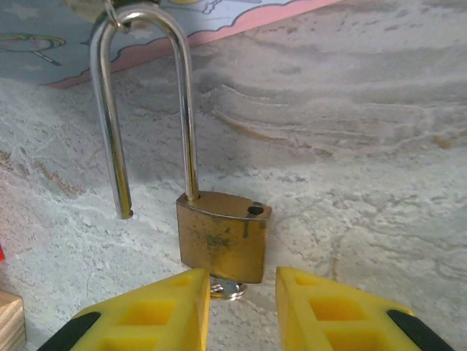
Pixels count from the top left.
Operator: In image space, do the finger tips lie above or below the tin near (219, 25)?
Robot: below
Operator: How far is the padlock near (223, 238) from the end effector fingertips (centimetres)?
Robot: 1.9 centimetres
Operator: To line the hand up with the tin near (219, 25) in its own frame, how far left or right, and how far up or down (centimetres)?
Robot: left 0.7 centimetres / up 7.5 centimetres
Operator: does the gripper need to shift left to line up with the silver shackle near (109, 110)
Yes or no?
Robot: yes
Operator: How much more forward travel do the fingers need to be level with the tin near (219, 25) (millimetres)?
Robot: 30 millimetres
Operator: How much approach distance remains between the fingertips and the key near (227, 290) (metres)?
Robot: 0.006 metres
